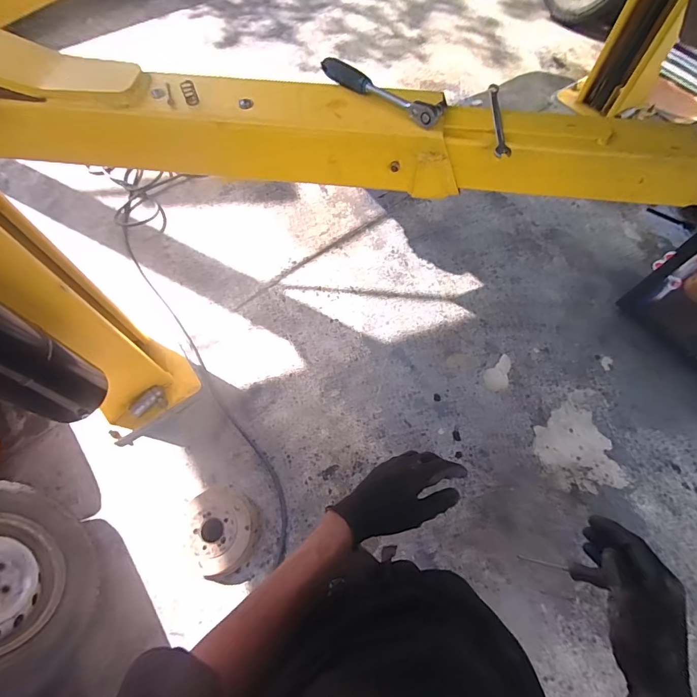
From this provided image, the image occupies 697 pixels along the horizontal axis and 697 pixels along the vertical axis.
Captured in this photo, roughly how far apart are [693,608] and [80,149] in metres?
2.052

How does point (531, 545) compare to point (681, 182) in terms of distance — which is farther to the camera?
point (531, 545)

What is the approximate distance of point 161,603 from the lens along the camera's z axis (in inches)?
50.01

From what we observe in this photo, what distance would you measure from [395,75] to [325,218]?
47.83 inches

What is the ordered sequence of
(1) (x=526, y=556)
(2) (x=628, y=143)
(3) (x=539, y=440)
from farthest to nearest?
1. (3) (x=539, y=440)
2. (1) (x=526, y=556)
3. (2) (x=628, y=143)

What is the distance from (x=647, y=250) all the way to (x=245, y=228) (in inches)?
78.15

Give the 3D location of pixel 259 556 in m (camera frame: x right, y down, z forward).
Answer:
(-0.313, 0.732, 1.352)

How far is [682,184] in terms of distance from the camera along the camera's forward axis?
1.748 ft

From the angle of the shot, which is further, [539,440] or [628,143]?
[539,440]

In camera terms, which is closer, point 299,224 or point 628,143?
point 628,143

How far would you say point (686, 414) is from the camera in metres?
1.560

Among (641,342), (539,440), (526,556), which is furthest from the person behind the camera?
(641,342)

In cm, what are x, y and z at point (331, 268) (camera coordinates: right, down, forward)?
(-8.3, -38.9, 186.3)

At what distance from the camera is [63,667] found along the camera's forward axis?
3.641 ft

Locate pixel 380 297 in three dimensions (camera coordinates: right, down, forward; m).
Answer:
(0.148, -0.238, 1.787)

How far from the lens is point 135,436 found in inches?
59.07

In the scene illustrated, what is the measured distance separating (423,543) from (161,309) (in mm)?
1445

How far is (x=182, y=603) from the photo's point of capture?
1.271 metres

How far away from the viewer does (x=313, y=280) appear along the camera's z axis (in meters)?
1.821

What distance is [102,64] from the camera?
52.5cm

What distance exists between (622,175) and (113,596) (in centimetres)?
174.6

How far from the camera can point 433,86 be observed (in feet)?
7.622

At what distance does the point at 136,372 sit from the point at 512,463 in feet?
4.892
